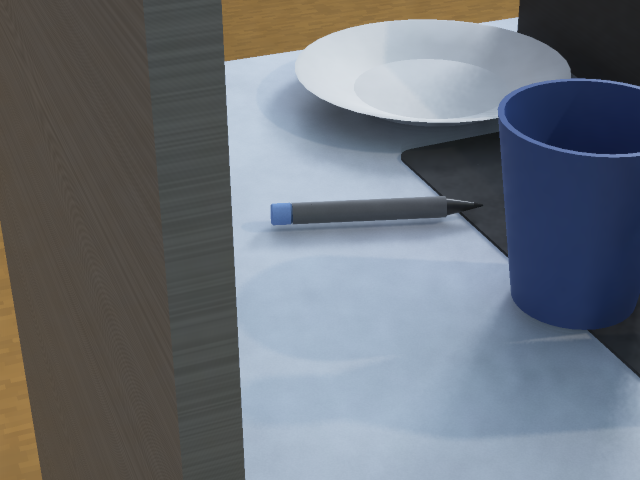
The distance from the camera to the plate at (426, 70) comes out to 83.5 centimetres.
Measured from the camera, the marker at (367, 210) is 64.6 centimetres away.
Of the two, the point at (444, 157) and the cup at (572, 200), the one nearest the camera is the cup at (572, 200).
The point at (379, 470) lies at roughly 47.8 centimetres from the camera.
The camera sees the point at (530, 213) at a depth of 53.6 centimetres.
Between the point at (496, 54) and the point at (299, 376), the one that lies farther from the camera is the point at (496, 54).
